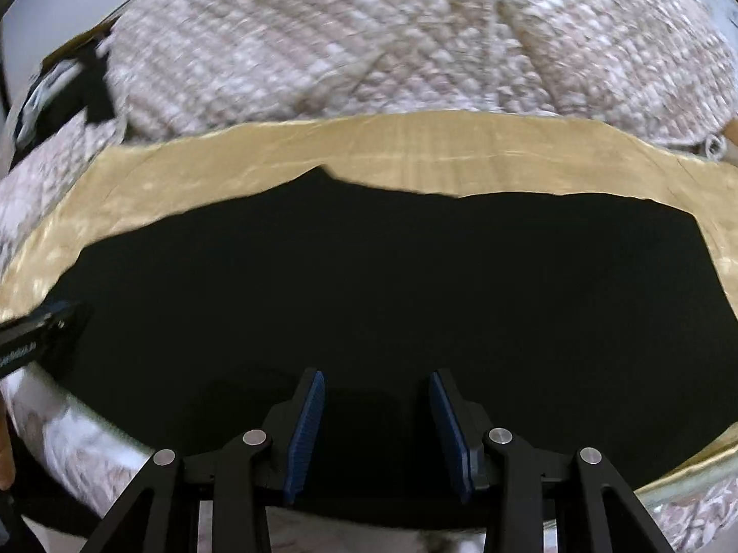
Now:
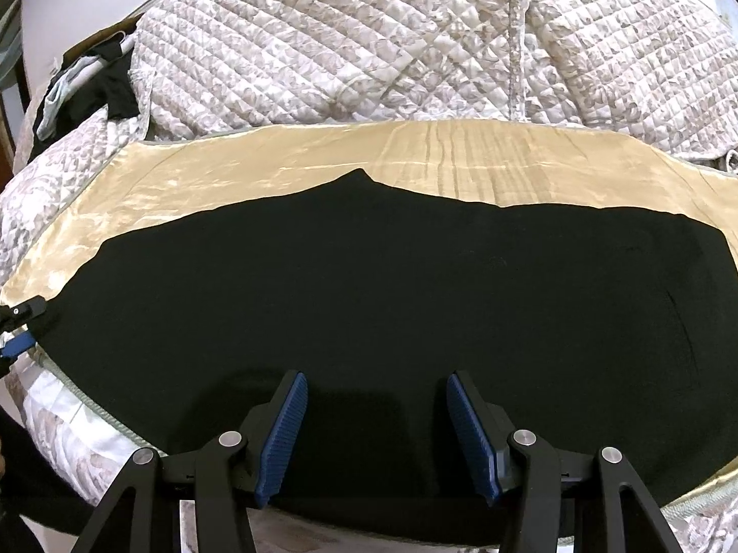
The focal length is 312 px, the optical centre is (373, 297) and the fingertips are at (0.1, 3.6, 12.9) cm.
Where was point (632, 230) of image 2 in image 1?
[593, 218]
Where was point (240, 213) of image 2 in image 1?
[208, 216]
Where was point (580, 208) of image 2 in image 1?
[541, 196]
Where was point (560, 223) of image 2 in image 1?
[517, 214]
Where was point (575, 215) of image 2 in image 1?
[533, 205]
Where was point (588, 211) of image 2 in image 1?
[548, 199]
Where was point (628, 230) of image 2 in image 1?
[589, 218]
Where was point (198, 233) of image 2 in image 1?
[173, 236]
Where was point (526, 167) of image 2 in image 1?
[491, 156]
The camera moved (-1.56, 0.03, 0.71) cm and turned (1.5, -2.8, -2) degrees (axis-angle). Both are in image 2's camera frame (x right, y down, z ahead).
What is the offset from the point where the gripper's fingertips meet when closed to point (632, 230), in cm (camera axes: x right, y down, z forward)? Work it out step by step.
In image 1: (593, 218)
Lens distortion: too large to triangulate
Depth ≈ 14.9 cm
Right of the camera ≈ 16.9 cm
Down from the camera ≈ -4.4 cm
From the fingertips = (right, down, depth) − fingertips = (16.9, -4.4, 14.9) − (0.1, 3.6, 12.9) = (16.8, -8.0, 2.0) cm
Between the fingers? no
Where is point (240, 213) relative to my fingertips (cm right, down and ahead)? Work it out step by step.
In image 1: (208, 216)
Lens distortion: too large to triangulate
Depth ≈ 23.5 cm
Right of the camera ≈ -11.0 cm
Down from the camera ≈ -6.9 cm
From the fingertips = (right, down, depth) − fingertips = (-11.0, -6.9, 23.5) − (0.1, 3.6, 12.9) = (-11.1, -10.5, 10.6) cm
Between the fingers? no
